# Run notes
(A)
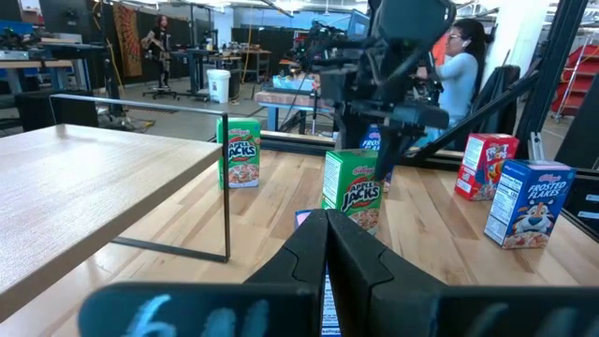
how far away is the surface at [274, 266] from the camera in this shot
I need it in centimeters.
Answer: Roughly 6.4 centimeters
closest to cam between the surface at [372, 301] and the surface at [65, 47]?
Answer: The surface at [372, 301]
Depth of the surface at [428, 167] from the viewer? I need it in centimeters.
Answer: Roughly 74.0 centimeters
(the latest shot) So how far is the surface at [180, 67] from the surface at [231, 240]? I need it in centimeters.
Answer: Roughly 533.4 centimeters
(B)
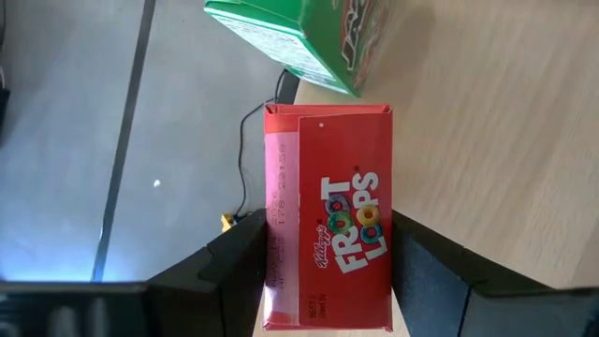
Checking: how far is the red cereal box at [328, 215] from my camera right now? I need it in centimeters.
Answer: Roughly 8.7 centimeters
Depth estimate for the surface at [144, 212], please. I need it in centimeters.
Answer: Roughly 159.2 centimeters
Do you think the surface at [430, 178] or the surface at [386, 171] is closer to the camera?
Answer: The surface at [386, 171]
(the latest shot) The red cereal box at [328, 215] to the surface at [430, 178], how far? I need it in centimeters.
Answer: Roughly 13.1 centimeters
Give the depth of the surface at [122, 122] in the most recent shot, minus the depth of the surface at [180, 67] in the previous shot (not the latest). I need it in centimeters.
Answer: -342.5 centimeters
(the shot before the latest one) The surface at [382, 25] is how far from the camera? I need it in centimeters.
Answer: Roughly 28.7 centimeters
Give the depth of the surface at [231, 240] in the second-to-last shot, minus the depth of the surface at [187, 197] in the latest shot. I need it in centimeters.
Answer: -108.3 centimeters
